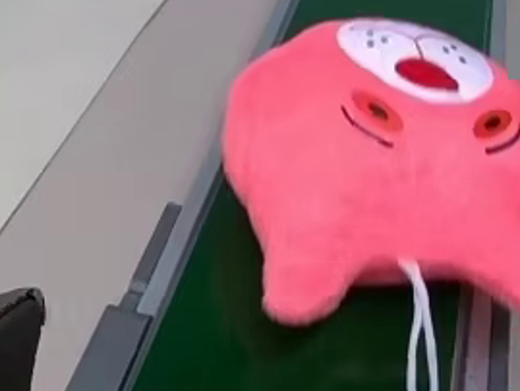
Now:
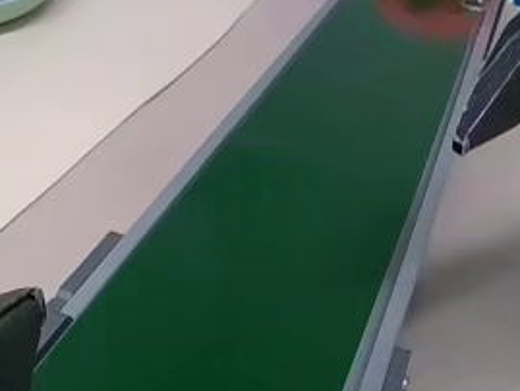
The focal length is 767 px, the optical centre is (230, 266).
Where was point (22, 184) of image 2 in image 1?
[33, 139]
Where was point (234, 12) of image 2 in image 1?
out of view
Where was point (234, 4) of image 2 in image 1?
out of view
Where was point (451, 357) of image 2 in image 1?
out of view
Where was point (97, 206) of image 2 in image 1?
[119, 152]
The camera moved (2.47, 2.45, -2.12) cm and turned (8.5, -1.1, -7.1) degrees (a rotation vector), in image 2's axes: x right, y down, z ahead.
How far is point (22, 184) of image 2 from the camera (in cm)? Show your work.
Same point in image 1: (33, 139)
Lens distortion: small
Without the rotation = (33, 139) rotated by (-8.5, 1.1, 7.1) degrees = (61, 232)
Parallax in y = 232 − 184 = 48 px
Pixels from centre = 232 − 266 = -34 px
Depth = (focal length × move down − pixels from centre × move ahead) ÷ parallax = (767 × 2.45 − (-34) × (-2.12)) ÷ 48 = (1879.15 − 72.08) ÷ 48 = 1807.07 ÷ 48 = 37.6 cm
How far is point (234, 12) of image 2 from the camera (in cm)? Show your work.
Same point in image 1: out of view, so can't triangulate
Estimated depth ≈ 58.7 cm
